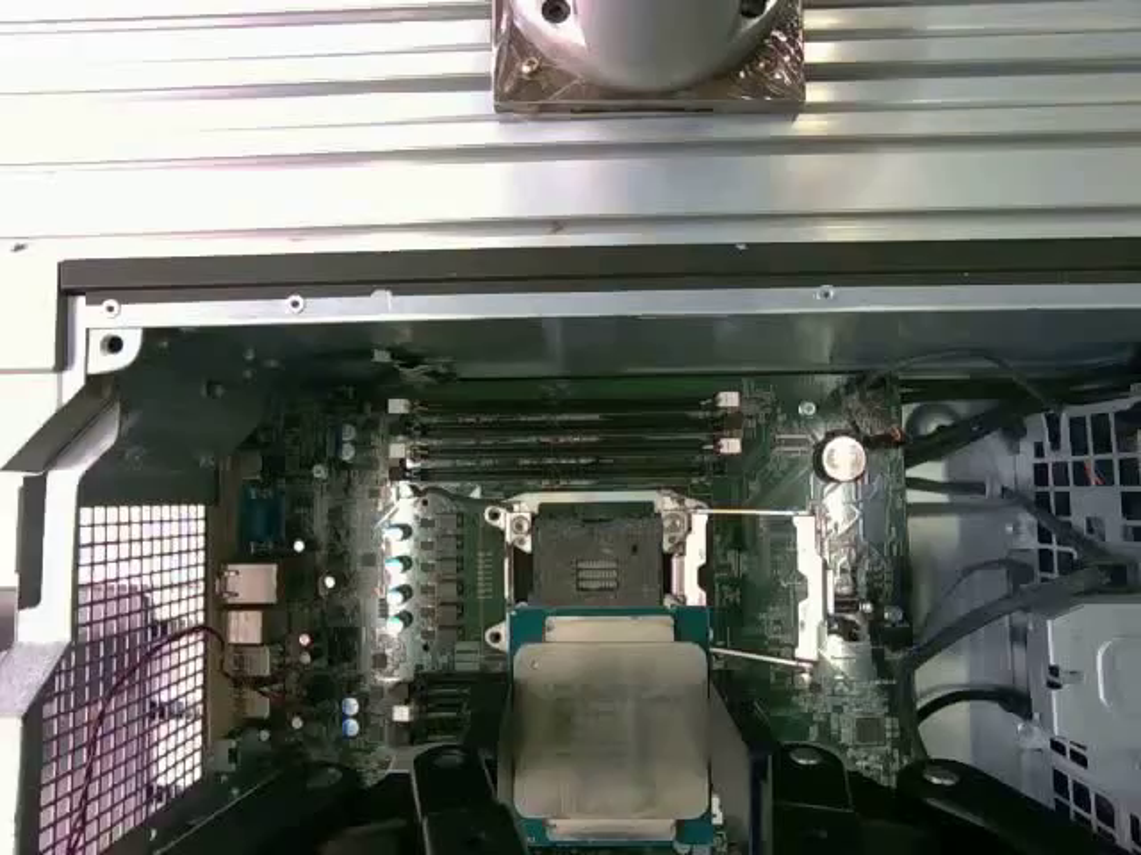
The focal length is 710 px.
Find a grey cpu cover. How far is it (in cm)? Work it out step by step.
Position in the image: (567, 54)
Endpoints: (494, 56), (803, 56)
Span in pixels = 803 - 494 = 309 px
Actual span: about 15.6 cm
Depth = focal length * actual span / span in pixels = 710 * 15.6 / 309 = 35.8 cm
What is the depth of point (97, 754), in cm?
22.5
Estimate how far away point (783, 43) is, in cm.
35.3
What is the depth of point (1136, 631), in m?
0.238
